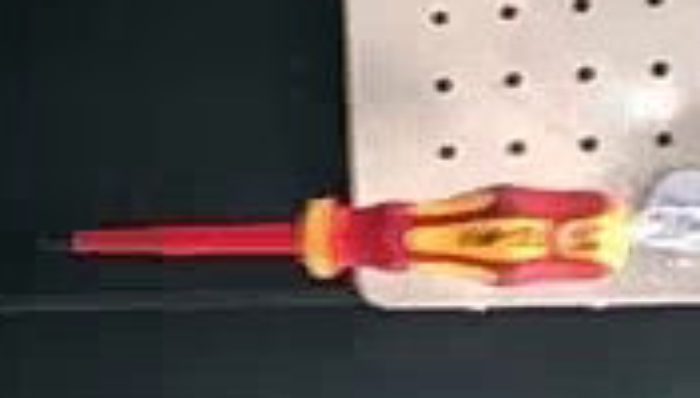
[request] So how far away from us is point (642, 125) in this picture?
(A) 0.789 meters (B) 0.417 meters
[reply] B
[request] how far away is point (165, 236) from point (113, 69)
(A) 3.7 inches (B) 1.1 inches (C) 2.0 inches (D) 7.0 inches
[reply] D
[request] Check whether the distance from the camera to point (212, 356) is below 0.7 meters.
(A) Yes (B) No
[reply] A
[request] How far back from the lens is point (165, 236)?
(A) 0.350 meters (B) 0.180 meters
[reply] A
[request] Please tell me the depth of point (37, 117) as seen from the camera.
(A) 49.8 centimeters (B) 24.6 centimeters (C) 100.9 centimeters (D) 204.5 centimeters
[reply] A
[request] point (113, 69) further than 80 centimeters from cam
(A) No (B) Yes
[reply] A
